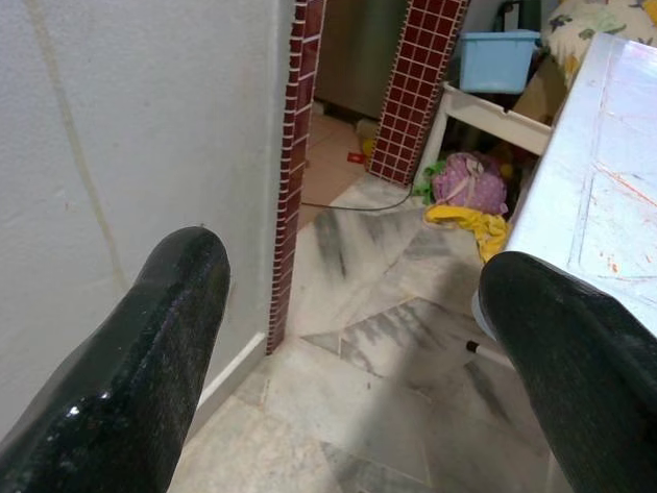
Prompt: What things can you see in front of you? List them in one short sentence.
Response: I can see a white wall, red tiled edges, a marble-patterned floor, a light blue container, a yellow cloth, a purple bundle, a dark cable and a white tabletop.

Prompt: camera to the spot at (233, 185) distance pls
In cm, please. Leave out the unit.
Response: 60.3

Prompt: Identify whichever of the spot at (646, 176) and the spot at (243, 298) lies farther from the camera.
Response: spot at (243, 298)

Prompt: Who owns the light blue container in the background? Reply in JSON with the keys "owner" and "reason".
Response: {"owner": null, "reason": "A photo can't show who owns the container."}

Prompt: Say which is more distant from the camera: the spot at (530, 324) or the spot at (298, 355).
Response: spot at (298, 355)

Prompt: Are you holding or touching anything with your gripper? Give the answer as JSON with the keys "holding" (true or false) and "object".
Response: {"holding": false, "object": null}

Prompt: Camera distance of the red-tiled pillar near (299, 121)? In cm, please. Leave out the unit.
Response: 63.3

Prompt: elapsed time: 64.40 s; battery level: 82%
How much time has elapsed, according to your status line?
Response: 64.40 s

